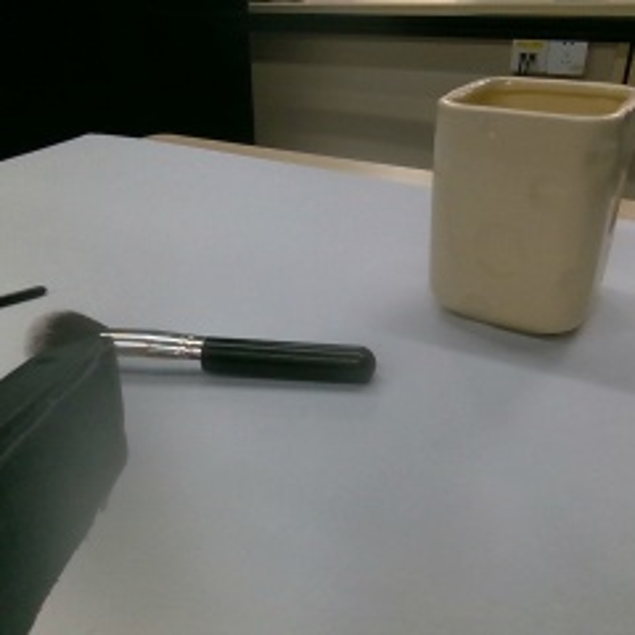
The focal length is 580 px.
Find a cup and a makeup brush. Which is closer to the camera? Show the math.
Cup: pixel (530, 133), depth ≈ 23.7 cm
Makeup brush: pixel (242, 358), depth ≈ 26.3 cm
Comparison: 23.7 < 26.3
Closer: cup
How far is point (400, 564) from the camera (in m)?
0.18
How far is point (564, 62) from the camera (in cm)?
133.6
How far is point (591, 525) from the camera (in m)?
0.19
